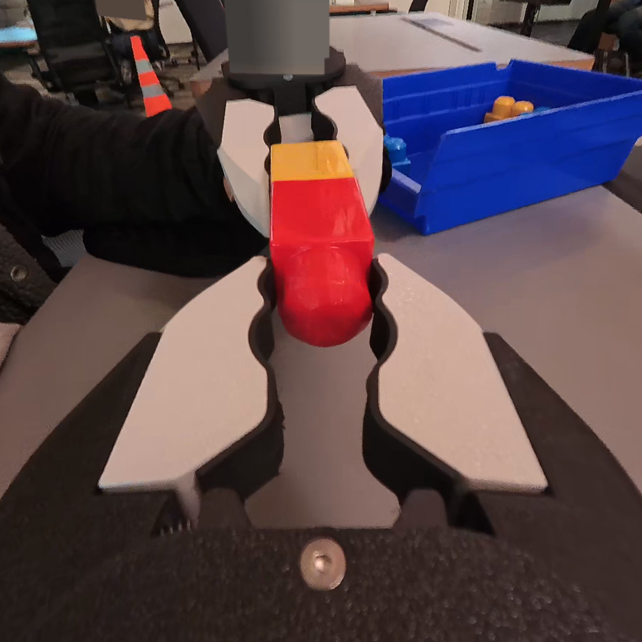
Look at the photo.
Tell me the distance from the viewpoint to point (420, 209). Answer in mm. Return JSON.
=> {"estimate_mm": 343}
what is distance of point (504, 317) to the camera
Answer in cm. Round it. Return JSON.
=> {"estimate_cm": 29}
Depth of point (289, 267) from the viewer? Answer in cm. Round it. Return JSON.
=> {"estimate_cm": 12}
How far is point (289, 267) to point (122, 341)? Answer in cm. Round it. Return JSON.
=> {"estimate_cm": 22}
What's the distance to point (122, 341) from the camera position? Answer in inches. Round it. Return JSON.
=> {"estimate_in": 11}
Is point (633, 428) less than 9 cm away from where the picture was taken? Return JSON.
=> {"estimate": false}
